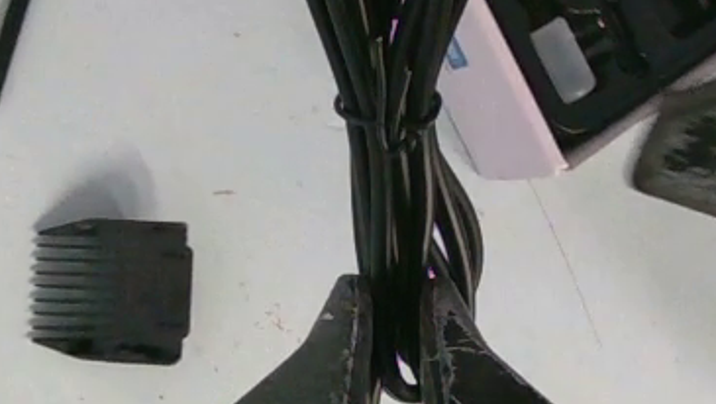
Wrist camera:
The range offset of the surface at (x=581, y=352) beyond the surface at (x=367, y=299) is 26.0cm.
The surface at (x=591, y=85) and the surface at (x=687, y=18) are 6.0cm apart.
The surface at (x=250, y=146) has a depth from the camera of 33.2cm.
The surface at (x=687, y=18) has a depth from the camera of 34.7cm.
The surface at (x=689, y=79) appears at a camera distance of 34.2cm.
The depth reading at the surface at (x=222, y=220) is 32.8cm.
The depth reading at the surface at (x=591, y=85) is 32.7cm.
